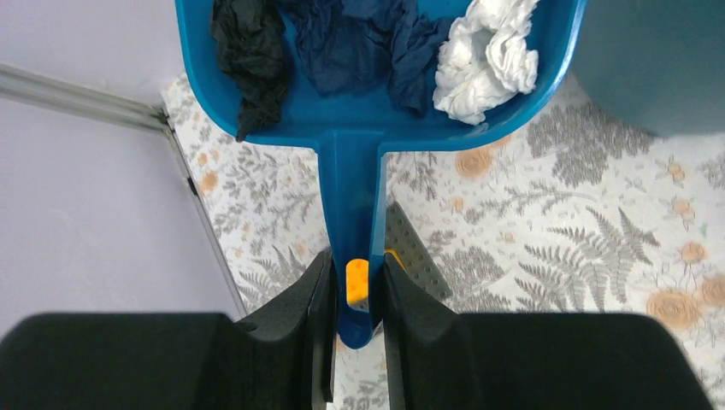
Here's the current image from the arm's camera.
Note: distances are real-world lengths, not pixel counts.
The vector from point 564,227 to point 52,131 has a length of 642 mm.
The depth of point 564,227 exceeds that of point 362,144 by 266 mm.
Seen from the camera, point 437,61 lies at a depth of 118 mm.
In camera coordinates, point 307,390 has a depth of 84 mm.
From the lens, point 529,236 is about 395 mm away.
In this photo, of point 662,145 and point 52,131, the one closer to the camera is point 662,145.
